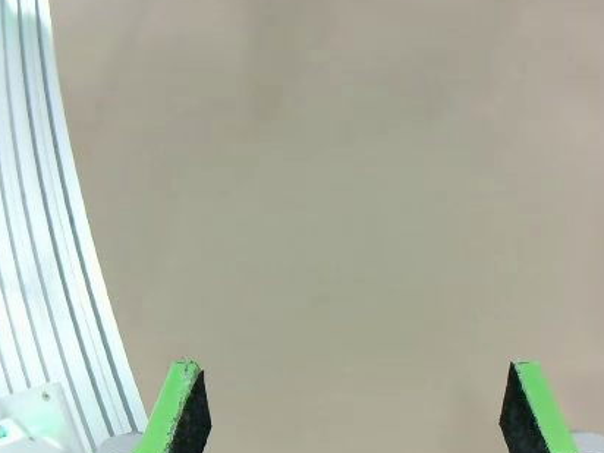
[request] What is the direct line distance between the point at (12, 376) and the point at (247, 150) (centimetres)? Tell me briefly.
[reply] The distance of the point at (12, 376) from the point at (247, 150) is about 41 centimetres.
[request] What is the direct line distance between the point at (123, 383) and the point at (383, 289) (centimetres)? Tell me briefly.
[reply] The distance of the point at (123, 383) from the point at (383, 289) is about 33 centimetres.
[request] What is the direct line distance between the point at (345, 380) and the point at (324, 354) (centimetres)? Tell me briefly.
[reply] The distance of the point at (345, 380) from the point at (324, 354) is about 3 centimetres.
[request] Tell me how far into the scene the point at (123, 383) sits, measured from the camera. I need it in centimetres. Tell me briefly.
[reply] In camera coordinates, the point at (123, 383) has a depth of 57 centimetres.
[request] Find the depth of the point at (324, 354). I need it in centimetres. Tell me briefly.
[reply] The camera is separated from the point at (324, 354) by 42 centimetres.
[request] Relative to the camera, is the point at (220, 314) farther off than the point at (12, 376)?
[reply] no
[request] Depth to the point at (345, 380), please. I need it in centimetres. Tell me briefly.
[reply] The depth of the point at (345, 380) is 42 centimetres.
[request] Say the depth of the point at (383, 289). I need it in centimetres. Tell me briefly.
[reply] The point at (383, 289) is at a depth of 43 centimetres.
